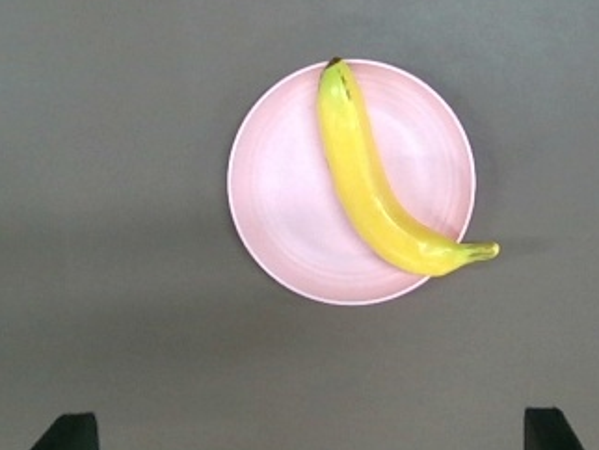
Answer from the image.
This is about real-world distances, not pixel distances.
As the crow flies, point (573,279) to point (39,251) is 45.0 centimeters.
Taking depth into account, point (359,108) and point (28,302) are 32.8 centimeters apart.
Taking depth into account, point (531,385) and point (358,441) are 15.5 centimeters apart.
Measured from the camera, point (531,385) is 60.9 centimeters away.
